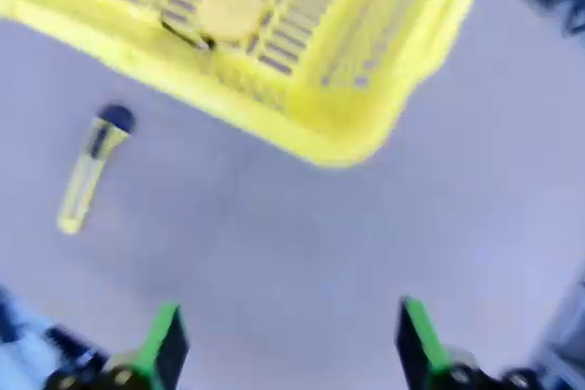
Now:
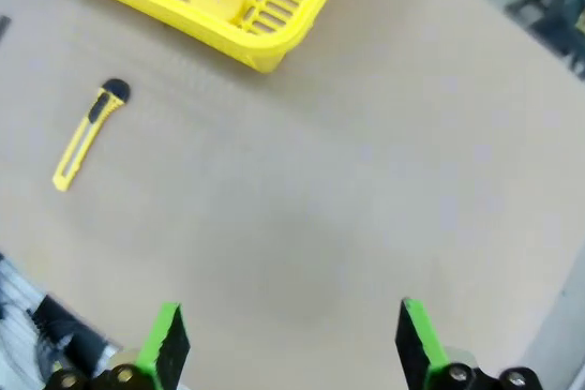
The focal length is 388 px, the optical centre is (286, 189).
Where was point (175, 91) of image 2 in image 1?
[187, 118]
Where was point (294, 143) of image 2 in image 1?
[326, 170]
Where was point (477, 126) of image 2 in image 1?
[509, 141]
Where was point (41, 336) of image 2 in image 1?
[60, 354]
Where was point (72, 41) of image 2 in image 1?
[55, 61]
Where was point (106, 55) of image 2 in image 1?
[99, 77]
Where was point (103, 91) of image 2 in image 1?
[102, 122]
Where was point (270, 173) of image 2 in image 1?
[302, 204]
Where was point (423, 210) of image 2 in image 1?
[454, 229]
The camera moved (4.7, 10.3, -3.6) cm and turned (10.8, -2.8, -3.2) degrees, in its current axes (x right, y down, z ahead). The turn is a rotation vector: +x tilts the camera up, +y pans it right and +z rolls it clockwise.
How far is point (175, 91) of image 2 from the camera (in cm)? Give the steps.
In image 1: (187, 118)
Lens distortion: too large to triangulate
Depth ≈ 40.3 cm
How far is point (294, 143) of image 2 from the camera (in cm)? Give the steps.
In image 1: (326, 170)
Lens distortion: small
Corrected for the turn = (326, 170) rotated by (-10.8, 2.8, 3.2) degrees = (345, 246)
Disparity in y = 246 − 143 = 103 px
Pixels from centre = 246 − 189 = 57 px
Depth = (focal length × move down − pixels from centre × move ahead) ÷ disparity = (388 × 10.3 − 57 × (-3.6)) ÷ 103 = (3996.4 − (-205.2)) ÷ 103 = 4201.6 ÷ 103 = 40.8 cm
